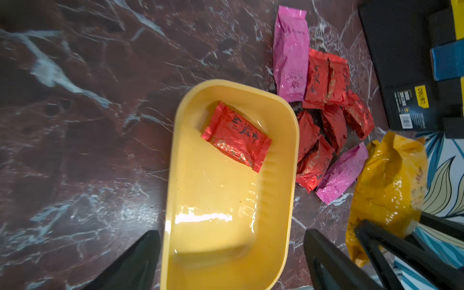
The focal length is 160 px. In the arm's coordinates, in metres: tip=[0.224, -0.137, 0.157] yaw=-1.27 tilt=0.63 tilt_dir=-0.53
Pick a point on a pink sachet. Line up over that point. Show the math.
Pink sachet: pixel (290, 47)
Spot straight below the gripper: (181, 179)
Gap right in the image ≈ 0.164 m
Gap up in the image ≈ 0.182 m
Image right, in the arm's axes = (cos(yaw), sin(yaw)) = (cos(-1.27), sin(-1.27)) = (0.296, -0.955)
Image up, in the arm's axes = (-sin(yaw), cos(yaw)) = (0.955, 0.296)
Move = gap right × image right + gap up × image up = 0.164 × (0.296, -0.955) + 0.182 × (0.955, 0.296) = (0.222, -0.103) m
Target = tip + move = (0.224, -0.137) + (0.222, -0.103) = (0.446, -0.240) m
Distance to move = √(0.222² + (-0.103)²) = 0.245 m
Already lined up (within 0.02 m)? 0.245 ≥ 0.02, so no
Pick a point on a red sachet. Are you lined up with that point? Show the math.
Red sachet: pixel (231, 133)
Spot straight below the gripper: (181, 179)
Gap right in the image ≈ 0.060 m
Gap up in the image ≈ 0.057 m
Image right, in the arm's axes = (cos(yaw), sin(yaw)) = (cos(-1.27), sin(-1.27)) = (0.296, -0.955)
Image up, in the arm's axes = (-sin(yaw), cos(yaw)) = (0.955, 0.296)
Move = gap right × image right + gap up × image up = 0.060 × (0.296, -0.955) + 0.057 × (0.955, 0.296) = (0.072, -0.040) m
Target = tip + move = (0.224, -0.137) + (0.072, -0.040) = (0.296, -0.177) m
Distance to move = √(0.072² + (-0.040)²) = 0.082 m
Lined up (within 0.02 m)? 0.082 ≥ 0.02, so no
